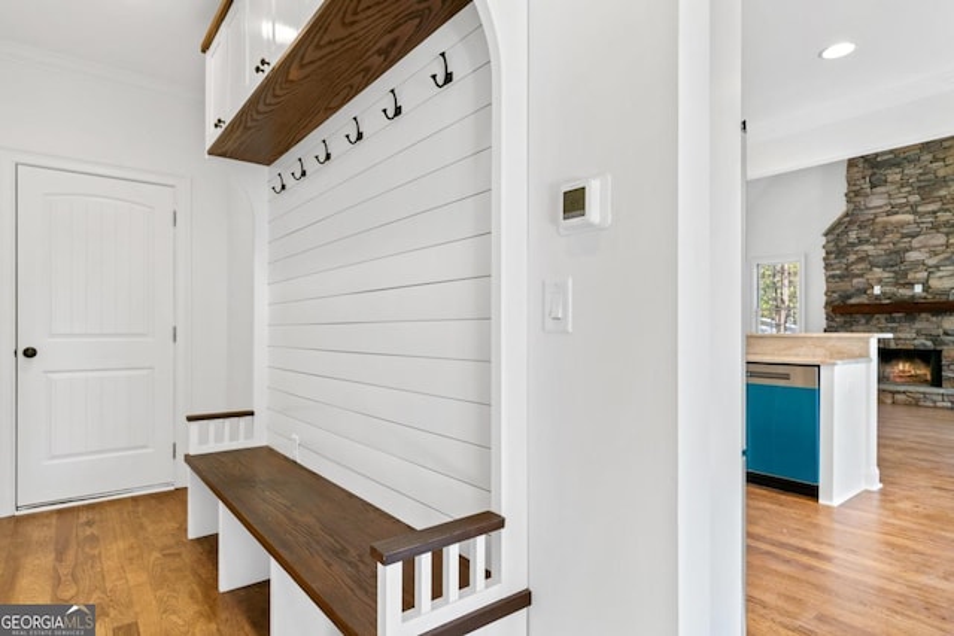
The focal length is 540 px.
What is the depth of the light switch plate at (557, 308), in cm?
117.7
